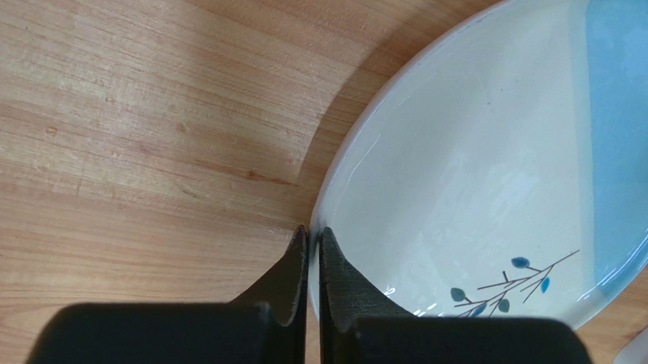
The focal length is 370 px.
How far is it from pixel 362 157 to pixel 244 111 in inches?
1.79

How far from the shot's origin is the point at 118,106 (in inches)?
4.53

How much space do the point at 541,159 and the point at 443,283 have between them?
0.073 metres

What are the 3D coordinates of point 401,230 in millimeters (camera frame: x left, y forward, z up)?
(-34, 161, -21)

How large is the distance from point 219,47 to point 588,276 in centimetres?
23.2

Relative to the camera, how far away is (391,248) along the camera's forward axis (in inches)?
6.47

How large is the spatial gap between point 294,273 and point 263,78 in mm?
65

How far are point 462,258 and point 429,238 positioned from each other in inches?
1.02

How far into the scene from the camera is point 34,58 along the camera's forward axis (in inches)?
4.05

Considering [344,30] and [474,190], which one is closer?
[344,30]

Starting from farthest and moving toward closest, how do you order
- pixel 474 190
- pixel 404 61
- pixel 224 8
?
pixel 474 190, pixel 404 61, pixel 224 8

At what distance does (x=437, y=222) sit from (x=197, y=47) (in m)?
0.118

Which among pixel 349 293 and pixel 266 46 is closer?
pixel 349 293

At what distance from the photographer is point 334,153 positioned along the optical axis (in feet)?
0.471

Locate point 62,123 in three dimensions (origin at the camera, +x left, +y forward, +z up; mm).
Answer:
(81, 113, 18)

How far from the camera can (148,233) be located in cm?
13.8

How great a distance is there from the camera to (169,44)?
11.1 cm

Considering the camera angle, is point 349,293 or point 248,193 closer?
point 349,293

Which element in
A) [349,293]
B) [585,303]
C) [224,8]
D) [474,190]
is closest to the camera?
[349,293]

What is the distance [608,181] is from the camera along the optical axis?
7.25 inches

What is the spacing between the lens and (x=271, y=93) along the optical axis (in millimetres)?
126

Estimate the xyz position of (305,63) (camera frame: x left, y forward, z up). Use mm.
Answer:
(6, 125, 39)

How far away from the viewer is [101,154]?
0.120 metres
